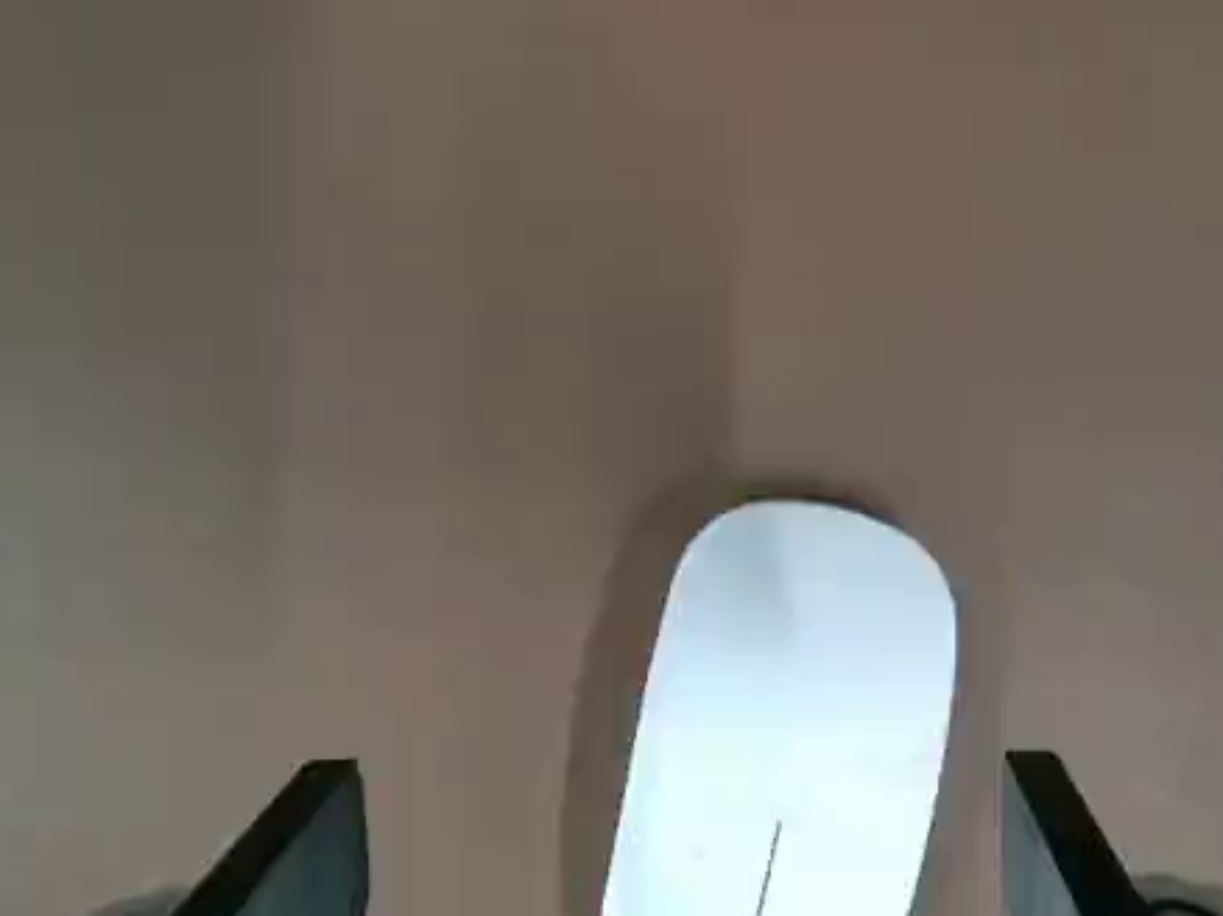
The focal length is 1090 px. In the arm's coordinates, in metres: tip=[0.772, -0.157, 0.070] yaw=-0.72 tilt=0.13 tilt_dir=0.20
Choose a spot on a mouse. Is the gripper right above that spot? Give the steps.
Mouse: pixel (788, 749)
Spot straight below the gripper: (688, 687)
Error right in the image ≈ 0.018 m
Error up in the image ≈ -0.012 m
Image right, in the arm's axes = (cos(yaw), sin(yaw)) = (cos(-0.72), sin(-0.72)) = (0.752, -0.659)
Image up, in the arm's axes = (-sin(yaw), cos(yaw)) = (0.659, 0.752)
Move = error right × image right + error up × image up = 0.018 × (0.752, -0.659) + (-0.012) × (0.659, 0.752) = (0.006, -0.021) m
Goal = tip + move = (0.772, -0.157) + (0.006, -0.021) = (0.778, -0.178) m
Length of the move = √(0.006² + (-0.021)²) = 0.022 m
Lined up (within 0.02 m)? 0.022 ≥ 0.02, so no
